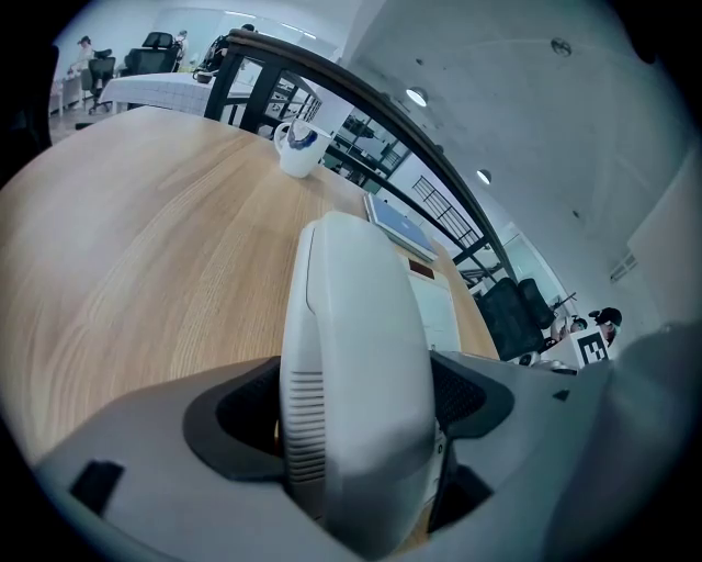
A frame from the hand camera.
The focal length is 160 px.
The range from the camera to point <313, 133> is 217 millimeters.
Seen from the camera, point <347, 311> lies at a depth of 87 millimeters.
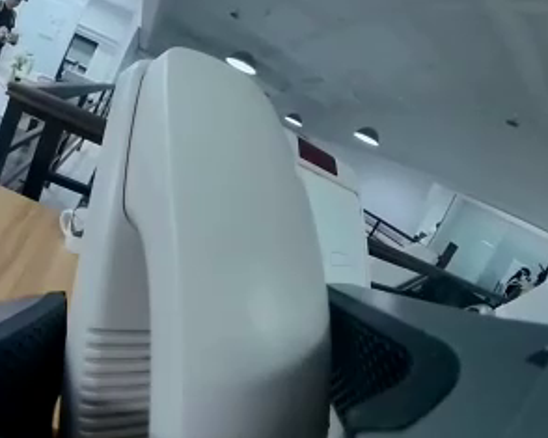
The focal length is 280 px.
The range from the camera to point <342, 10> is 2977 millimeters.
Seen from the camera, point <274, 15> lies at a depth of 3538 millimeters.
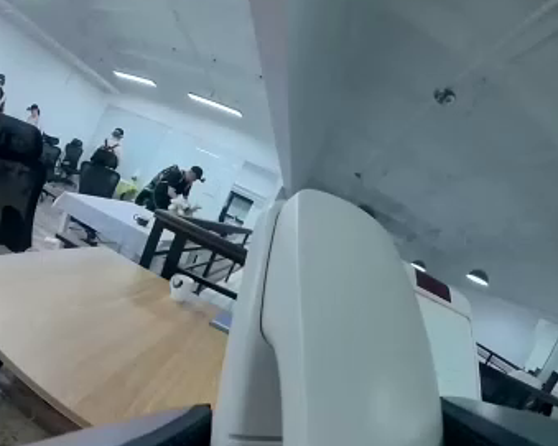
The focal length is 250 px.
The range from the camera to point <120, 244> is 1737 millimeters.
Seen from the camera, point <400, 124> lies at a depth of 3060 millimeters.
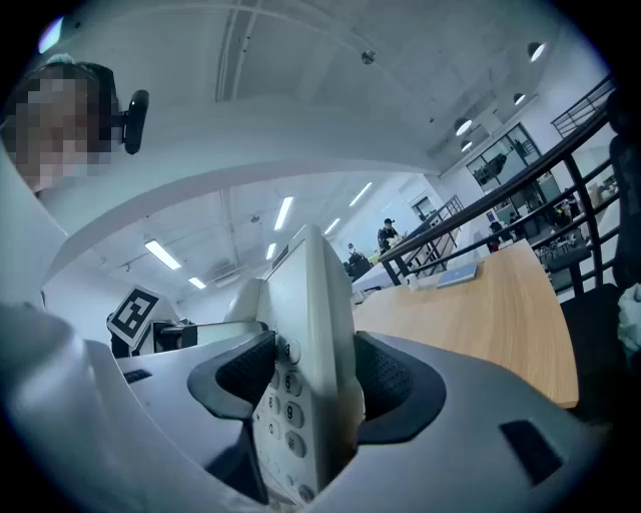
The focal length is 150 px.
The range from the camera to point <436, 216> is 2409 millimeters.
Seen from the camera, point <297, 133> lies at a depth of 1313 millimeters.
